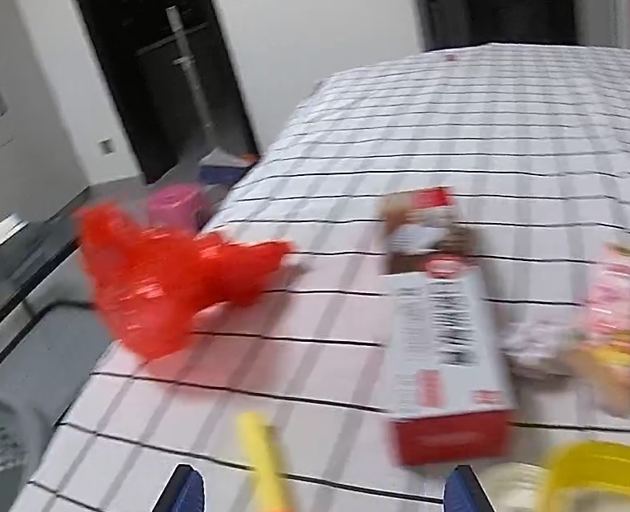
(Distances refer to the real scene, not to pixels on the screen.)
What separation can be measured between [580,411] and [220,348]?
0.707 feet

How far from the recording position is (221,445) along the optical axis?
0.813 ft

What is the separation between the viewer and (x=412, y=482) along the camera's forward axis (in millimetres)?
205

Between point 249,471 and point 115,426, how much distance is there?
10.2 centimetres

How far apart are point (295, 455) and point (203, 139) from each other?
10.814ft

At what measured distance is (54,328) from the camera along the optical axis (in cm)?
186.3

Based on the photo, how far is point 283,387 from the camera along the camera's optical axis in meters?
0.27

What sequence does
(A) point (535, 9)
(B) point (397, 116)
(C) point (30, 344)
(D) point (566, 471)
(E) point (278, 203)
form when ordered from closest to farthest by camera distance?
(D) point (566, 471) → (E) point (278, 203) → (B) point (397, 116) → (C) point (30, 344) → (A) point (535, 9)

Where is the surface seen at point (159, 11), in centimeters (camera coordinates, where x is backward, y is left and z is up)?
(-290.5, 97.4, 161.2)

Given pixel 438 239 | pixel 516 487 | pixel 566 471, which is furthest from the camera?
pixel 438 239

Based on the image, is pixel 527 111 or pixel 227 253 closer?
pixel 227 253

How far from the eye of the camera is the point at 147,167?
293.0 centimetres

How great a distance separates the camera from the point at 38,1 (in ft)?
7.84

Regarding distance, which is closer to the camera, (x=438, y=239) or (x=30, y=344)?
(x=438, y=239)

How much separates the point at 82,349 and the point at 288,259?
1552mm

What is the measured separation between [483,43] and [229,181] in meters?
2.08

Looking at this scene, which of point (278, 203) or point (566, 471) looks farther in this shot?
point (278, 203)

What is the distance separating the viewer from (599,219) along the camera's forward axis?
0.34 m

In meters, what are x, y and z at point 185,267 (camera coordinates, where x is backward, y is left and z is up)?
(-0.284, 0.074, -0.005)

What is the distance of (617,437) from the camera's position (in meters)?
0.20

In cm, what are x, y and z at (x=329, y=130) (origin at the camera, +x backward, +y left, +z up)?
(-62.7, -1.7, 15.8)

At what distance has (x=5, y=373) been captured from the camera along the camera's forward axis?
1687 mm

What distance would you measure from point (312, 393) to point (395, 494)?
0.260 ft
